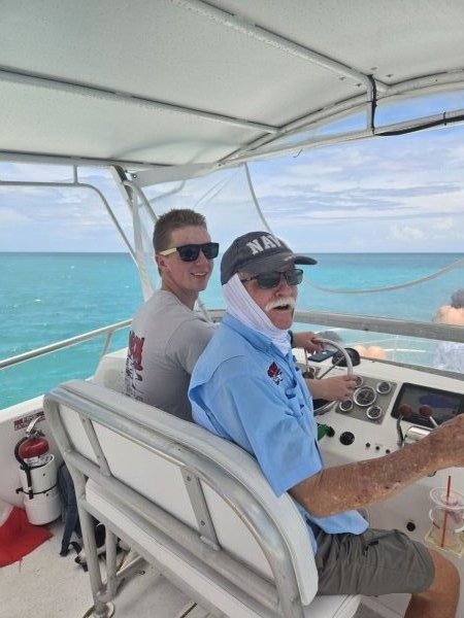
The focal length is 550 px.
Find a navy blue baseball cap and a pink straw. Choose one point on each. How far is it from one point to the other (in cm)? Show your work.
Navy blue baseball cap: at (258, 255), depth ≈ 134.1 cm
Pink straw: at (445, 511), depth ≈ 143.2 cm
Difference in the image plane ≈ 82.8 cm
Depth difference = 143.2 - 134.1 = 9.1 cm
Straight-line distance = sqrt(difference in the image plane^2 + depth difference^2) = sqrt(82.8^2 + 9.1^2) = 83.3 cm
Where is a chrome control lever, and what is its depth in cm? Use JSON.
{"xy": [399, 428], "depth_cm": 159.7}
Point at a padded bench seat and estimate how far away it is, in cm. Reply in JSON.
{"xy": [187, 507], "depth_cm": 125.4}
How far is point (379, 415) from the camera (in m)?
1.716
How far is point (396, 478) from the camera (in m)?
1.157
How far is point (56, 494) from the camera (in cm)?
229.5
